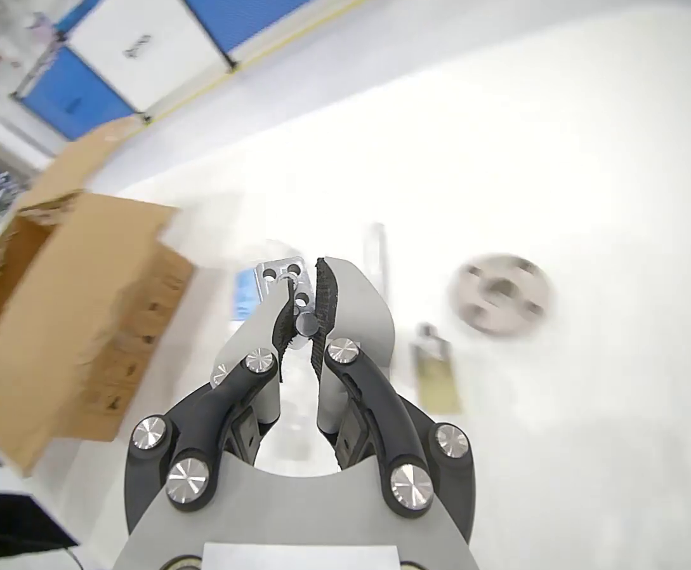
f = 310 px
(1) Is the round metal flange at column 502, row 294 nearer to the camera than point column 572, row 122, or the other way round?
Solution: the round metal flange at column 502, row 294
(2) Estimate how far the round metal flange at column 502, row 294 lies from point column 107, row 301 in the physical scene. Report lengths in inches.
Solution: around 11.4in
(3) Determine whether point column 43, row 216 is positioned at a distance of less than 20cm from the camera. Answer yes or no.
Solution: no
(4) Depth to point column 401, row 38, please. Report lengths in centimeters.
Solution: around 165.0cm
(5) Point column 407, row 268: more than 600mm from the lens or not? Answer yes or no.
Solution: no
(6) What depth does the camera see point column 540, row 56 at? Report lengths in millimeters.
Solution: around 313mm
